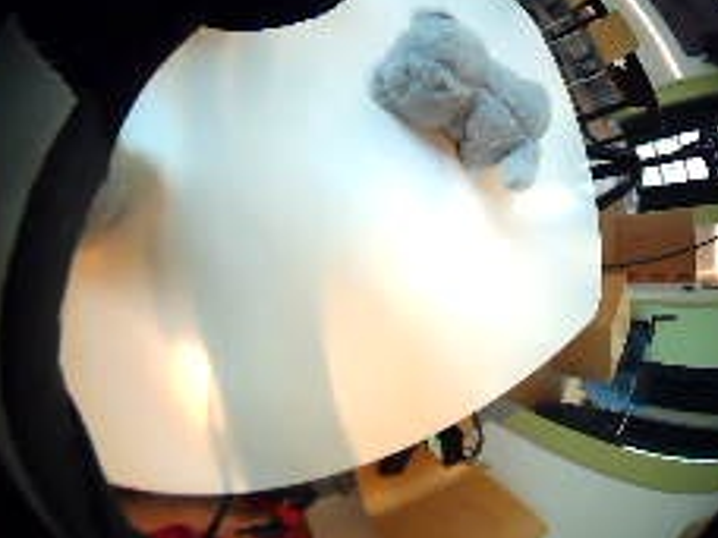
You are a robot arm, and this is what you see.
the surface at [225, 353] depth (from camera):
4.7 in
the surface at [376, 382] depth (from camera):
5.7 in
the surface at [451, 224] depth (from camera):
6.2 in
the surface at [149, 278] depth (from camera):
4.3 in
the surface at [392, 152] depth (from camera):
5.7 in
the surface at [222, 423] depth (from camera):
4.7 in
